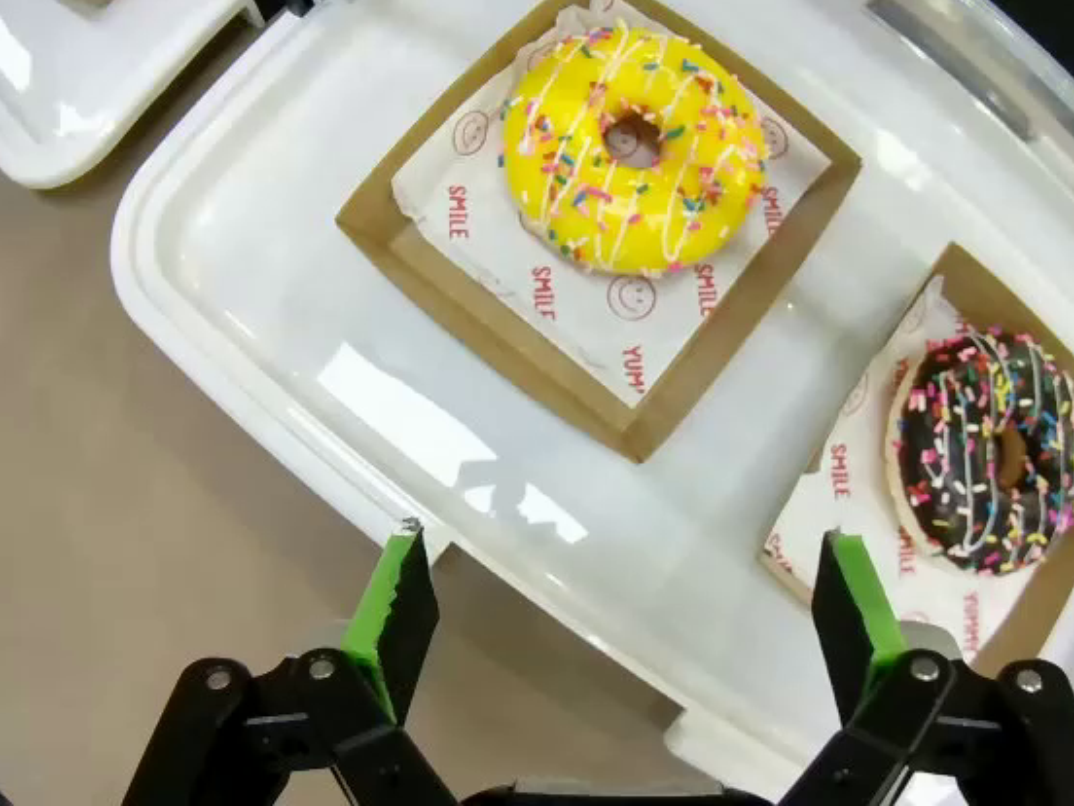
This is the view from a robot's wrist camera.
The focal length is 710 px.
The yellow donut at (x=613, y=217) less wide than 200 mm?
Yes
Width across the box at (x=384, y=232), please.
136 mm
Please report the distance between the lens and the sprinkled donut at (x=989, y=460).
224 mm
